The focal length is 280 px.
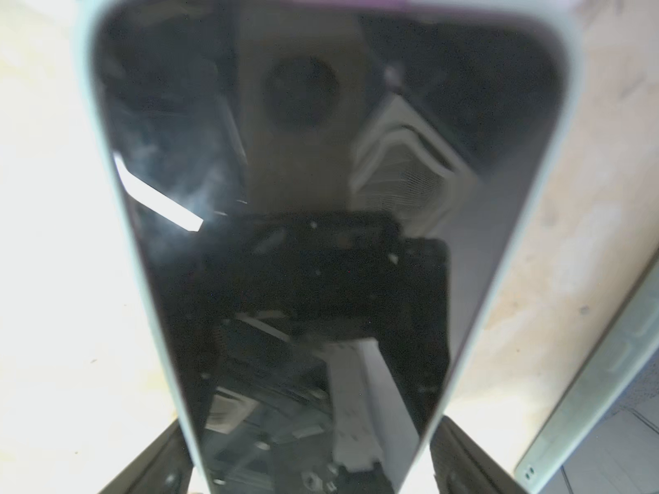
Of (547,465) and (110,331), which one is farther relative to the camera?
(547,465)

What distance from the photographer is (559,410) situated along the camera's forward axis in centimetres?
10.7

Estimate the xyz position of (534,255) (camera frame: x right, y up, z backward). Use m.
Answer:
(0.054, -0.002, -0.076)

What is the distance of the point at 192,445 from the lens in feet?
0.26

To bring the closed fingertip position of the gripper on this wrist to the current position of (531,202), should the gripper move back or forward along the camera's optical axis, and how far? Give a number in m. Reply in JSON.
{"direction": "back", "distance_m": 0.024}

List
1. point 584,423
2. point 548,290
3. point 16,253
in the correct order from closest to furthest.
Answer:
point 16,253
point 548,290
point 584,423

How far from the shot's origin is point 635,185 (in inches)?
2.76

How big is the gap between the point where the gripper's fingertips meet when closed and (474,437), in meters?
0.07

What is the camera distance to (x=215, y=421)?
7.5 centimetres

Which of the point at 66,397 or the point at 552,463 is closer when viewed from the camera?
the point at 66,397

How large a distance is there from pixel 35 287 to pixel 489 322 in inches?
4.73

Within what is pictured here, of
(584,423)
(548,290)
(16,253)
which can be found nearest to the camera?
(16,253)

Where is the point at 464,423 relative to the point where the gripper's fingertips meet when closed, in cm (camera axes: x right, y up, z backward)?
(5.6, -0.8, -1.4)

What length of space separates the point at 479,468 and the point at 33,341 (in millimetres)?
119

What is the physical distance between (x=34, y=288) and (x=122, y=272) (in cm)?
2.1

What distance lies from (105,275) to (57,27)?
45mm

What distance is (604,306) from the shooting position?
0.09 meters

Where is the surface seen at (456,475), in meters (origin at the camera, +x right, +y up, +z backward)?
(0.035, -0.059, -0.076)

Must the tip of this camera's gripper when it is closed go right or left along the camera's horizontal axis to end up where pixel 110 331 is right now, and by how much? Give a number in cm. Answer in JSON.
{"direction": "left", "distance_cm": 5.4}

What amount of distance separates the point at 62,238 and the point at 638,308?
0.491 ft

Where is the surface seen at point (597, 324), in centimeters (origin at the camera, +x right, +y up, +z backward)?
(8.3, -2.2, -9.0)

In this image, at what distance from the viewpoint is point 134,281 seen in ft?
0.21

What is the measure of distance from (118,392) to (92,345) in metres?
0.02

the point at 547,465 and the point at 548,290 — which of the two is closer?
the point at 548,290

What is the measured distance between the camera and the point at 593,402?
9.8 cm

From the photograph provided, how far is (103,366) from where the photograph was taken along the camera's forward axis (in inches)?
2.90

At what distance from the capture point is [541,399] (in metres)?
0.10
